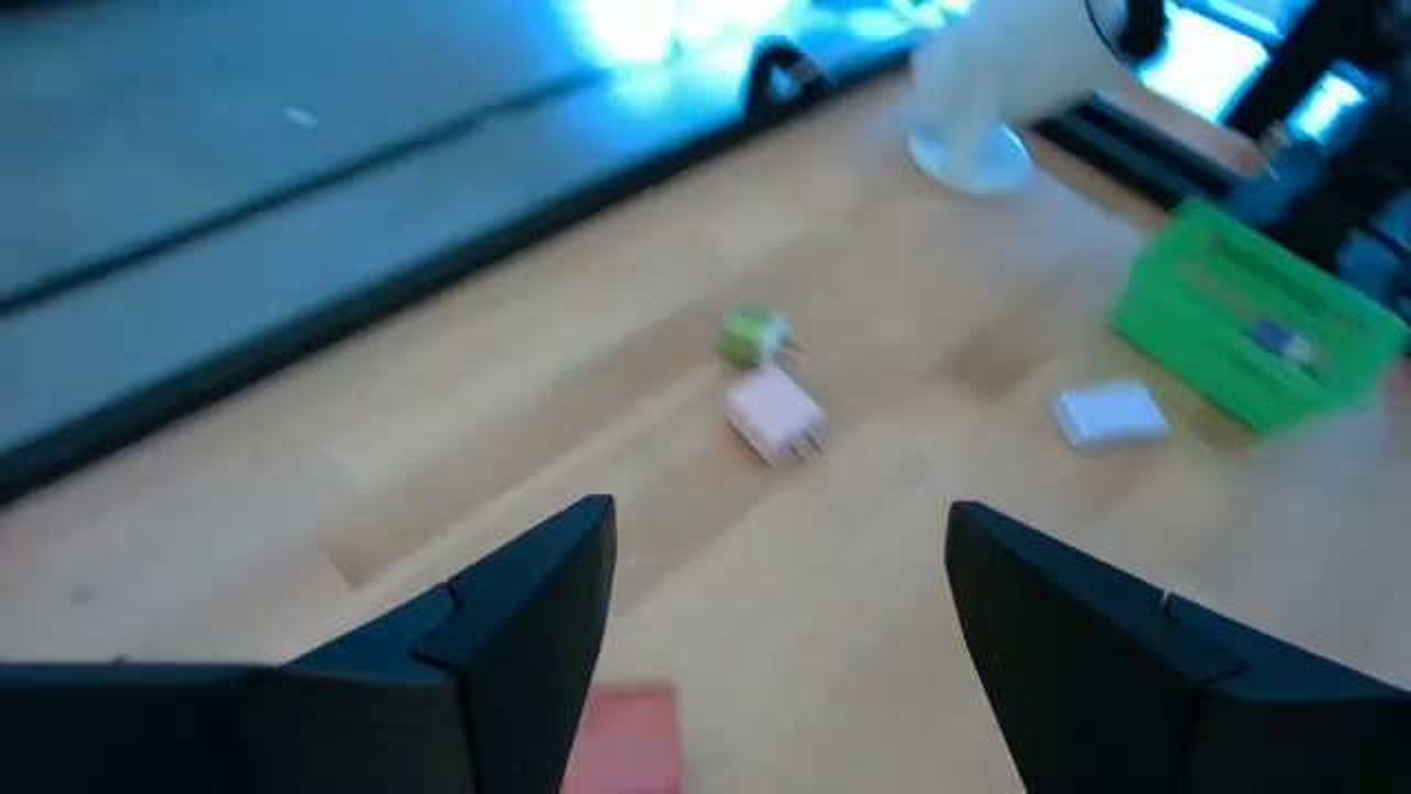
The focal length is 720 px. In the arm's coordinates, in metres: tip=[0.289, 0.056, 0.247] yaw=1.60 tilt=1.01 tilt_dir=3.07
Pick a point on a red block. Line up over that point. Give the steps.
Red block: pixel (625, 762)
Going straight down, the gripper lands at: (658, 775)
Error right in the image ≈ -0.013 m
Error up in the image ≈ 0.004 m
Image right, in the arm's axes = (cos(yaw), sin(yaw)) = (cos(1.60), sin(1.60)) = (-0.029, 1.000)
Image up, in the arm's axes = (-sin(yaw), cos(yaw)) = (-1.000, -0.029)
Move = error right * image right + error up * image up = -0.013 * (-0.029, 1.000) + 0.004 * (-1.000, -0.029) = (-0.004, -0.013) m
New position = tip + move = (0.289, 0.056) + (-0.004, -0.013) = (0.285, 0.043) m
Length of the move = sqrt((-0.004)^2 + (-0.013)^2) = 0.014 m
Lined up already (within 0.02 m)? 0.014 < 0.02, so yes
